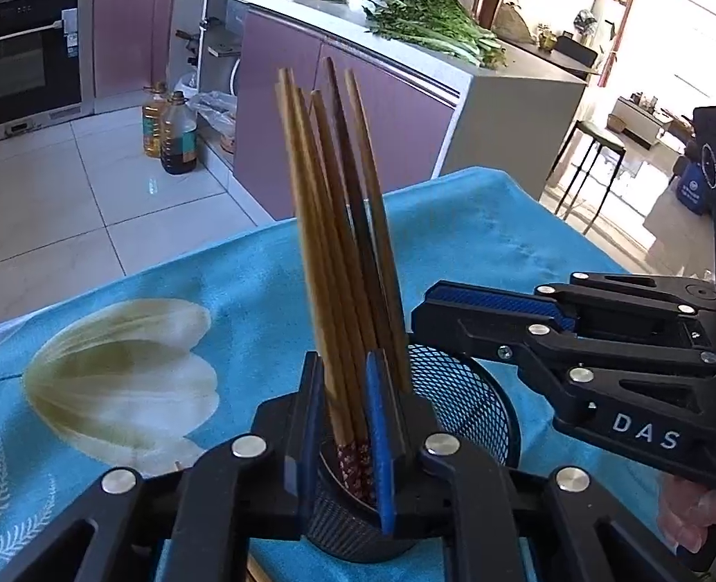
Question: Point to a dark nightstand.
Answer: I can't find the dark nightstand in this picture.

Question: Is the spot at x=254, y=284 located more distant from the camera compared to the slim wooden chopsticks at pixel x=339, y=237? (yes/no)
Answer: Yes

